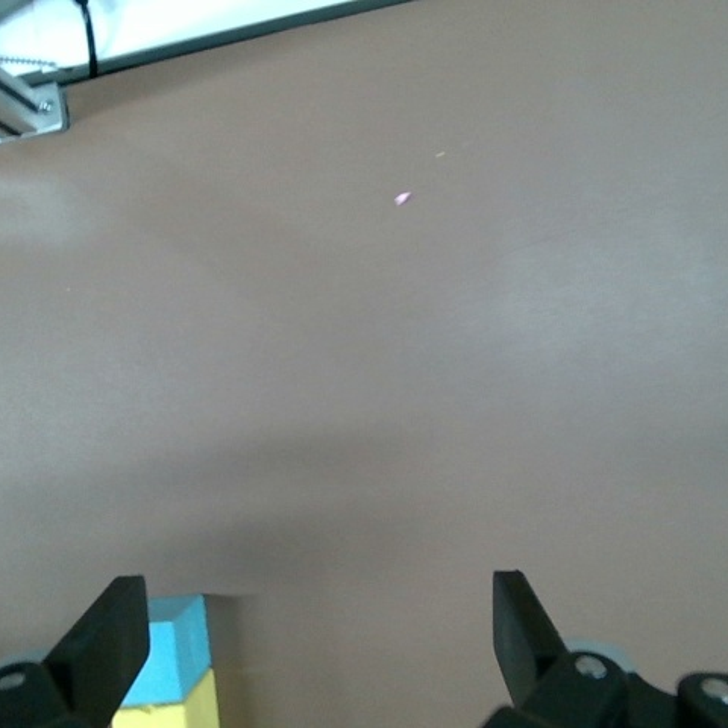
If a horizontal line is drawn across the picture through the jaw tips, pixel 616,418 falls above it.
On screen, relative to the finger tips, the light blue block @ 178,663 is lower.
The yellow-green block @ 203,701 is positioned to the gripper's left.
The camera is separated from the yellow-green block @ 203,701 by 462 millimetres.
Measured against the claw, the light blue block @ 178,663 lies left.
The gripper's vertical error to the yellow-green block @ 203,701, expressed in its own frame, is 239 millimetres down.
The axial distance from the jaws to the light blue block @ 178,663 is 248 millimetres.
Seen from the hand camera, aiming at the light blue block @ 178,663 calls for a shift down.
